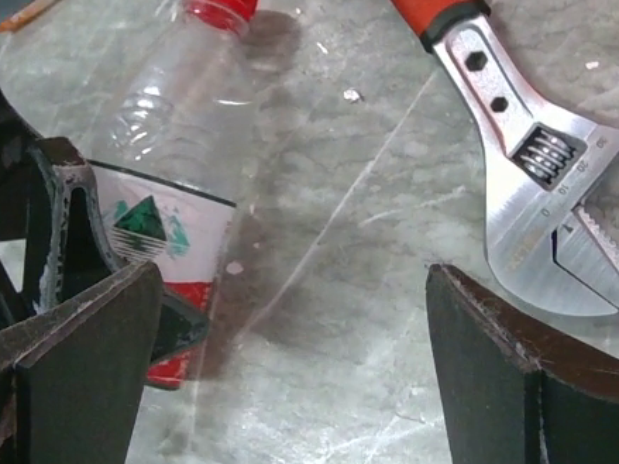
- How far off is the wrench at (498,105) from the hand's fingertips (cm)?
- ~12.5 centimeters
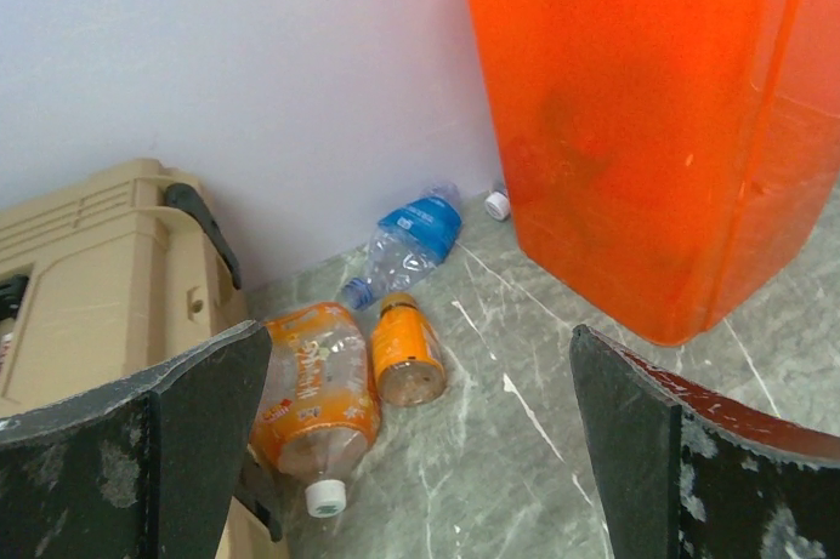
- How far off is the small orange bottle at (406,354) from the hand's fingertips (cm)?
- ~32.1 centimeters
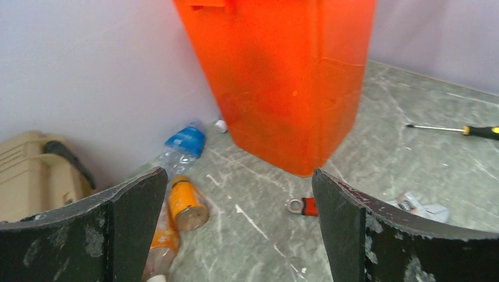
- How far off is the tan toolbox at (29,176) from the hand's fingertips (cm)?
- ~36.9 centimeters
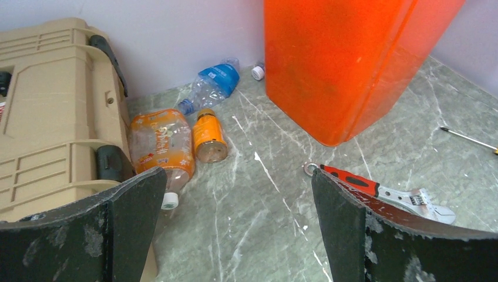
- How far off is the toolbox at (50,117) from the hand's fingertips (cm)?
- ~26.3 centimeters
